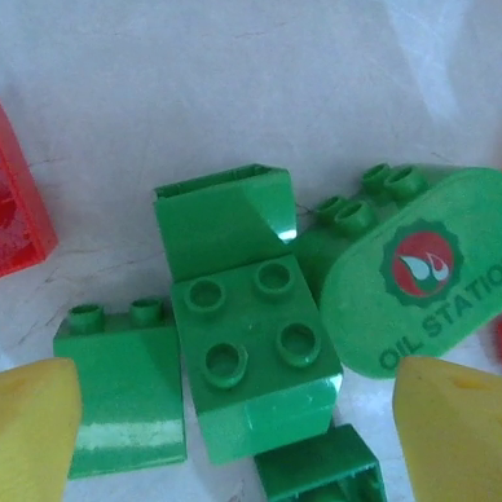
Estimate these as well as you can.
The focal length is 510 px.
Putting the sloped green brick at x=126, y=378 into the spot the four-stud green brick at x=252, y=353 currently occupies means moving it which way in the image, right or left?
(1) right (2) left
(1) right
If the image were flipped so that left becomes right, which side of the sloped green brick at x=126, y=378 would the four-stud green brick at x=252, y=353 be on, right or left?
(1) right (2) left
(2) left
